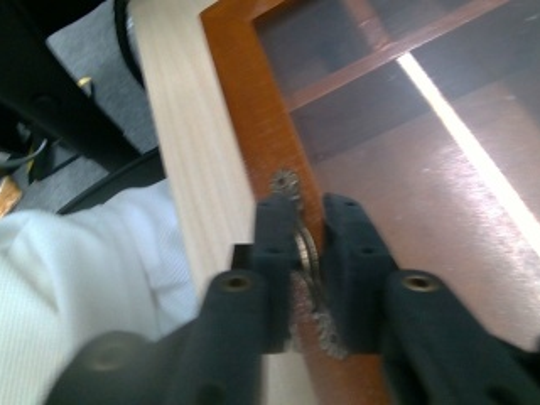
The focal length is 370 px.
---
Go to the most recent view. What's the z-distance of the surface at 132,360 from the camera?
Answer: 57mm.
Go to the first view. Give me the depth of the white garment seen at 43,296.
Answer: 251mm.
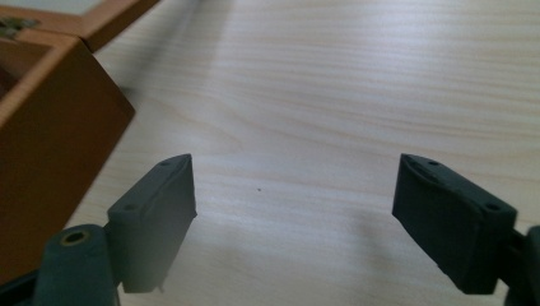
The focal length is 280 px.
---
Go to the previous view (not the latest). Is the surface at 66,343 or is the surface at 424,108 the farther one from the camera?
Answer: The surface at 66,343.
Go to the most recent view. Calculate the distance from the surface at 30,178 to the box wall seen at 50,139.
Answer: 17mm.
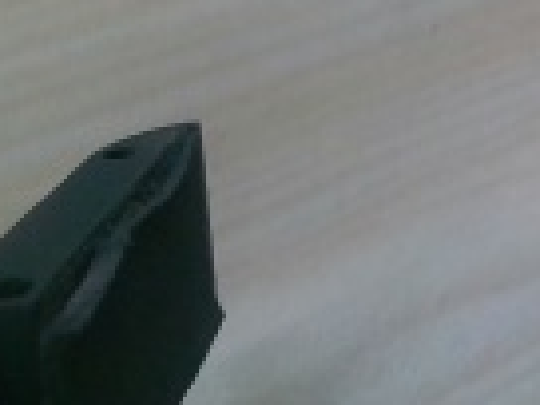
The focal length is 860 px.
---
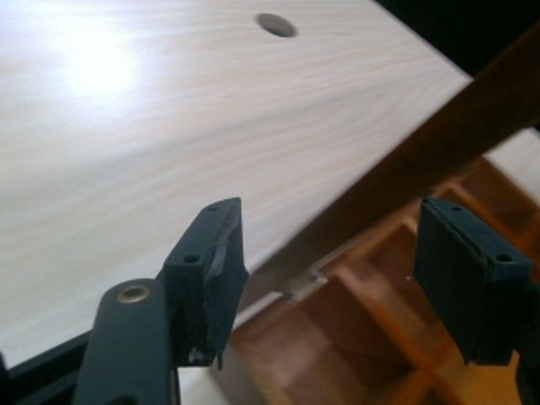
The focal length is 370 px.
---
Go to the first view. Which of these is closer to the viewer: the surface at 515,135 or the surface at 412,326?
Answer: The surface at 412,326.
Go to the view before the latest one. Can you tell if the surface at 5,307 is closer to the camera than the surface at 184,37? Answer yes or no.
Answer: Yes.
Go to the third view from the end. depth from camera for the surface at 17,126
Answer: 102mm.
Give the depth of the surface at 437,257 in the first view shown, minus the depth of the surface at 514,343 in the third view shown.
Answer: 20mm.
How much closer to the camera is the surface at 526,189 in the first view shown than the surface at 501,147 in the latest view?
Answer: 270mm.
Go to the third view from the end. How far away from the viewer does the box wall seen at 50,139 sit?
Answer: 115mm.
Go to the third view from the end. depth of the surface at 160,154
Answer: 146mm.
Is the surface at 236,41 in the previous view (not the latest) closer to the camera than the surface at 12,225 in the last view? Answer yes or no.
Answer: Yes.
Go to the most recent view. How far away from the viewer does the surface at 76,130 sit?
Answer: 250mm.
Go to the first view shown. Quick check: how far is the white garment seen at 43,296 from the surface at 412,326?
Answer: 264mm.
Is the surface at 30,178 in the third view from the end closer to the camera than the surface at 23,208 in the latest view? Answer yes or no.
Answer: Yes.
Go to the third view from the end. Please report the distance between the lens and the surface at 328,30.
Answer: 184mm.
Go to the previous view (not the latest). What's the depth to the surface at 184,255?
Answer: 88mm.
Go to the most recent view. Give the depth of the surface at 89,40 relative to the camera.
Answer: 308mm.
